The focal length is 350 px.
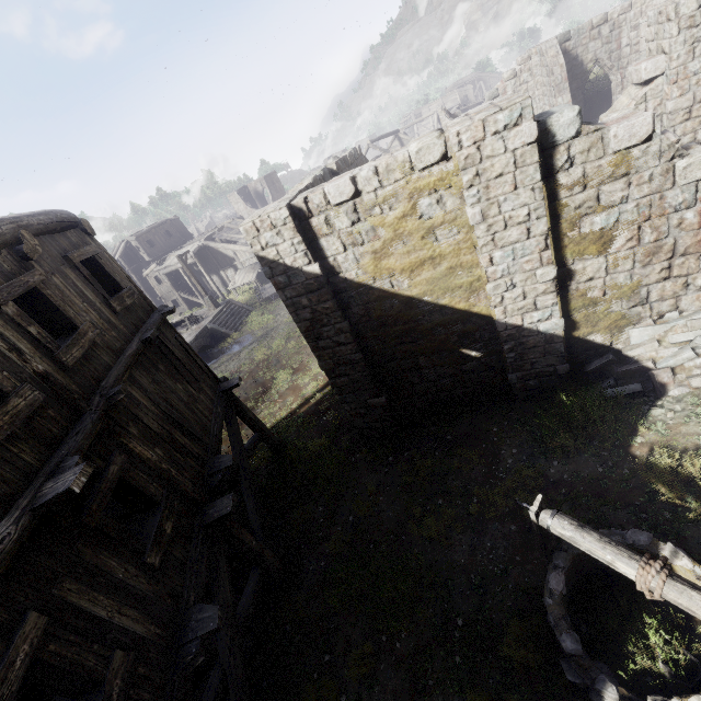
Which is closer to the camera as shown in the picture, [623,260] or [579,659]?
[579,659]

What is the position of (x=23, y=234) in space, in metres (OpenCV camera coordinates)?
(-5.74, -2.03, 6.15)

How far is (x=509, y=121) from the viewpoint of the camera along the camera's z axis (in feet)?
19.1

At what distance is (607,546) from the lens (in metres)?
3.85

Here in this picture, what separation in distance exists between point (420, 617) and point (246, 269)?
109ft

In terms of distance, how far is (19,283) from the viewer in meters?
5.56

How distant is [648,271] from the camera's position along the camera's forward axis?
23.5 feet

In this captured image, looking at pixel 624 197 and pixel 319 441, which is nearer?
pixel 624 197

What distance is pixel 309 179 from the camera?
9672 millimetres

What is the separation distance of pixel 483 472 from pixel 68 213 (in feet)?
36.8

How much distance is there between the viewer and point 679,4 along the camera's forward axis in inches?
317

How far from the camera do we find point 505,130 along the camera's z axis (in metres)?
5.90

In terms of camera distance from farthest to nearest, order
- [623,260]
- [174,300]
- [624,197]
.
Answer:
[174,300] → [623,260] → [624,197]

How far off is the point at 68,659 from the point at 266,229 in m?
7.26

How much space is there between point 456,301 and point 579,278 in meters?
2.56

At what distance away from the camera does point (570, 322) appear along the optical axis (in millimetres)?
8039

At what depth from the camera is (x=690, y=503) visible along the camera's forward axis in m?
5.50

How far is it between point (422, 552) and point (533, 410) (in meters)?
4.33

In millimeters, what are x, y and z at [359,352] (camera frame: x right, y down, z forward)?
(248, 44, 9344)

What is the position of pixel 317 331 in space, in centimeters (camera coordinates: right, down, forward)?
(-87, -50, 916)

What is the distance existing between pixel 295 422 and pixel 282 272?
26.4ft

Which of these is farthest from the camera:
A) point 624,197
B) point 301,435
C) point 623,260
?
point 301,435

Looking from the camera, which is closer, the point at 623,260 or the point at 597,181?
the point at 597,181
